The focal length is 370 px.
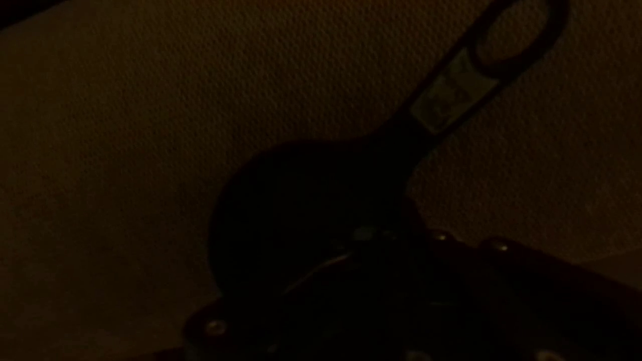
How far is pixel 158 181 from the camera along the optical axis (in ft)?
0.64

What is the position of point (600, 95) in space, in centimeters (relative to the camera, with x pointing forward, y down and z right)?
(16.3, -3.8, 12.2)

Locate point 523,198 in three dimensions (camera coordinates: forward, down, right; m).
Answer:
(0.184, 0.008, 0.100)

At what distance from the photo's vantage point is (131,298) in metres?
0.23

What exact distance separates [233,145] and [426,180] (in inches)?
3.87

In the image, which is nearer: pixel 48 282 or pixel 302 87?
pixel 302 87

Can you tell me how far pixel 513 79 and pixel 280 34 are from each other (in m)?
0.11

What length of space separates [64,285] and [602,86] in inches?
12.06

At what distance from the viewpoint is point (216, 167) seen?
190 millimetres

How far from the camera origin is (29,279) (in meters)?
0.23

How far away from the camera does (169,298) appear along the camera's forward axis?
0.736ft

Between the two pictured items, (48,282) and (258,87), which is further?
(48,282)

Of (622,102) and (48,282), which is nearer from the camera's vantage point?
(622,102)

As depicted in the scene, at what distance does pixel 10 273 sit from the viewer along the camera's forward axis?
0.737 feet

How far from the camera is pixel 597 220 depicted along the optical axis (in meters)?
0.19

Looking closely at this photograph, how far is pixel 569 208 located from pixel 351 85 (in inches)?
4.94

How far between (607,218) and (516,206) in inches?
1.84

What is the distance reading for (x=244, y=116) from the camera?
0.18 meters

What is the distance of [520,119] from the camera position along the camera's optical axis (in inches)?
6.66

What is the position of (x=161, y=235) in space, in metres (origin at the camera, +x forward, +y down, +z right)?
(0.207, 0.030, -0.091)

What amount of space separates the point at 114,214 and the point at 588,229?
0.25 m
